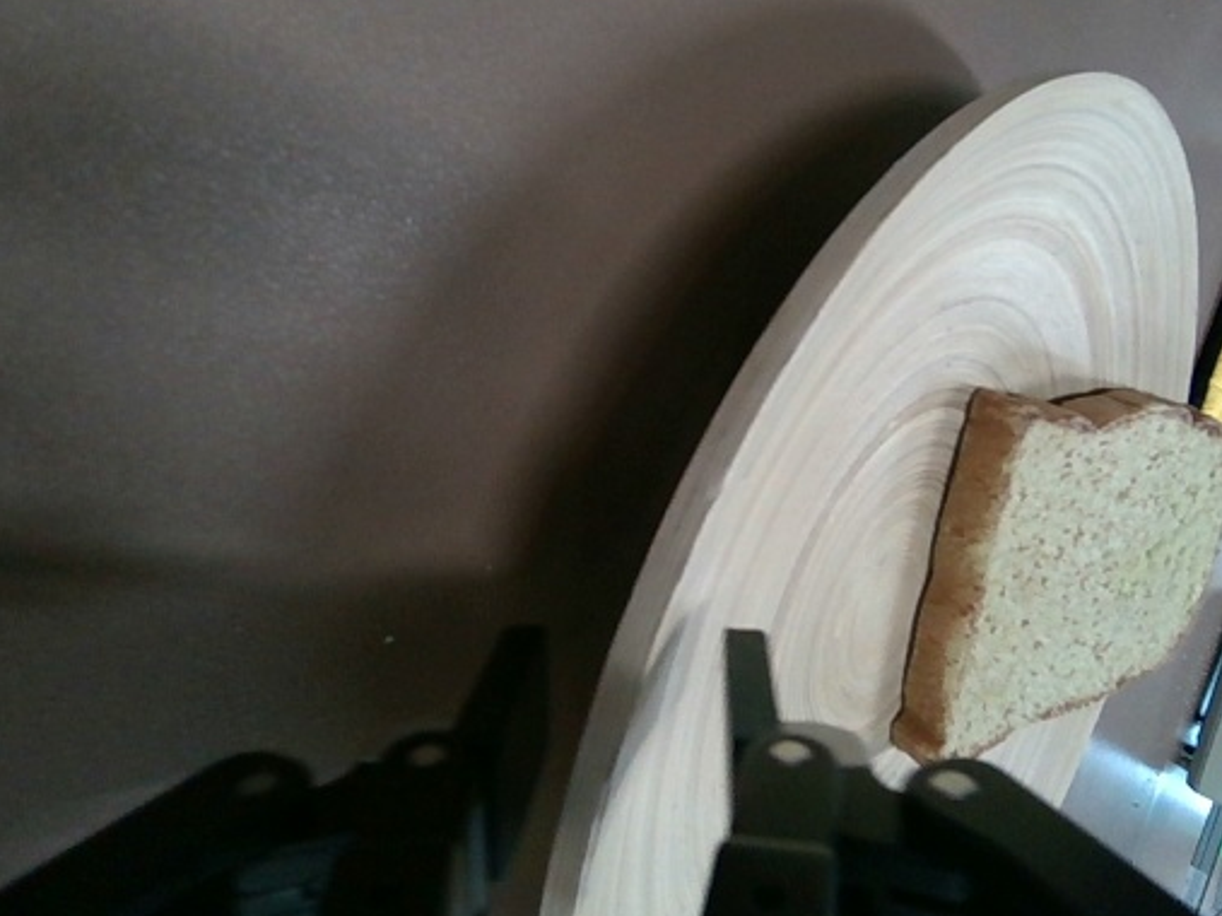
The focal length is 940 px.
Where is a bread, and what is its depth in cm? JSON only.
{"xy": [1088, 505], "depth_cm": 29.3}
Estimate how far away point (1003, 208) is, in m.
0.22
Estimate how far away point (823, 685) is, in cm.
25.0
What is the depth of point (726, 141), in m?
0.18
